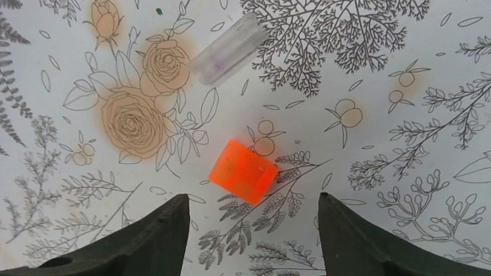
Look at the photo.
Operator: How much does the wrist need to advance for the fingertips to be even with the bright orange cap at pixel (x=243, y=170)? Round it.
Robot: 1 in
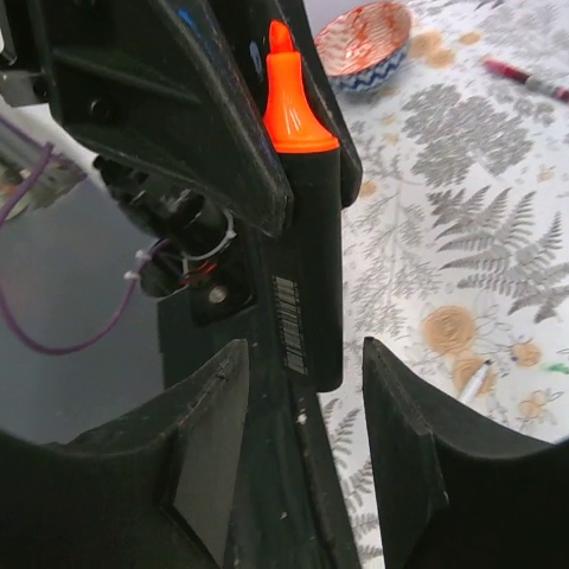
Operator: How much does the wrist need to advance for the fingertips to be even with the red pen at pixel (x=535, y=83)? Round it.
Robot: 14 in
